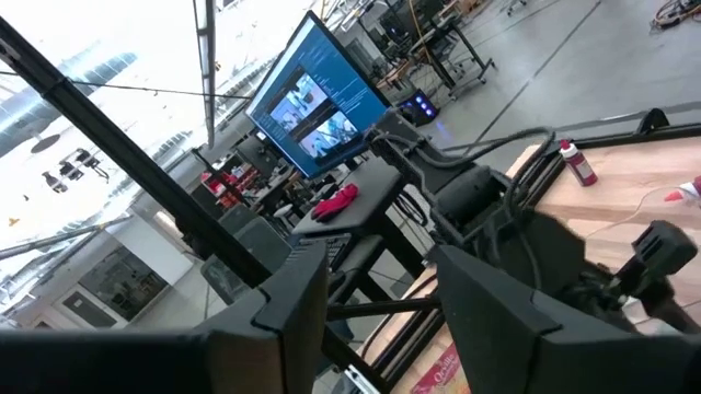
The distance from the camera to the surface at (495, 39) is 5.45 metres.
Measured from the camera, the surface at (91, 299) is 4.32 metres away.
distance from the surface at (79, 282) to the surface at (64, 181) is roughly 1.27 metres
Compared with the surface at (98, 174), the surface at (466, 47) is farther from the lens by 1.39 metres.
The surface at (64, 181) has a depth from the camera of 3.92 metres.
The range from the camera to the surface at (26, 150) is 2.84 metres.
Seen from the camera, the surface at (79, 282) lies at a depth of 4.27 metres.
